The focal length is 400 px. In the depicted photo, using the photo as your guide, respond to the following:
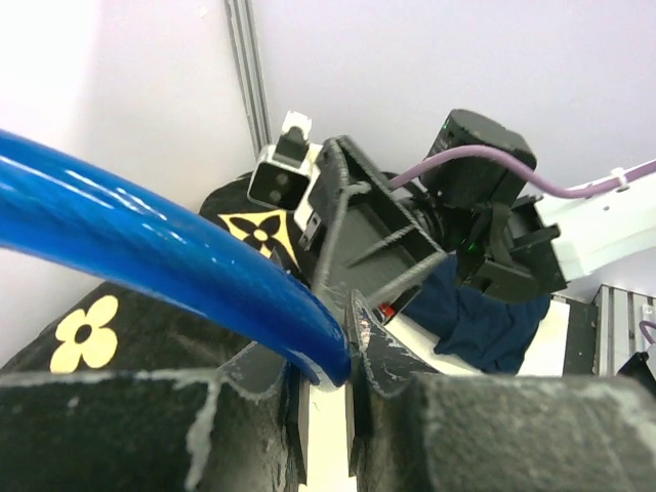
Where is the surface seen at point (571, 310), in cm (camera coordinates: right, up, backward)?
(42.0, -11.5, -70.1)

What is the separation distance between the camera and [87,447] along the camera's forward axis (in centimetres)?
3.0

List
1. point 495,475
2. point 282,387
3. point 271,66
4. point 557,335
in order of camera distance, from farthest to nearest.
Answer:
1. point 271,66
2. point 557,335
3. point 282,387
4. point 495,475

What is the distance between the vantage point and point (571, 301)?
725mm

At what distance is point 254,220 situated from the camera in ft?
1.954

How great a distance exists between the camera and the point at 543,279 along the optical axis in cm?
31.1

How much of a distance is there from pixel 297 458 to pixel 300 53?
795 mm

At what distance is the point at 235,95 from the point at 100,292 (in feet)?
1.645

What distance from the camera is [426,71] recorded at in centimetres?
66.2

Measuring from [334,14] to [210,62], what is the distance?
24.8 cm

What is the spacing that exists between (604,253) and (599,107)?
1.273 ft

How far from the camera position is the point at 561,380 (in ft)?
0.111

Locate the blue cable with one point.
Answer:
[154, 256]

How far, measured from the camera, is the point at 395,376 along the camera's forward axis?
0.235ft

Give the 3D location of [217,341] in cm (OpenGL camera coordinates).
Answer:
(-13.4, -11.1, -46.0)

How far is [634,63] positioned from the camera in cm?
52.4

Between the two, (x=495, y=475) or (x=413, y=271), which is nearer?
(x=495, y=475)
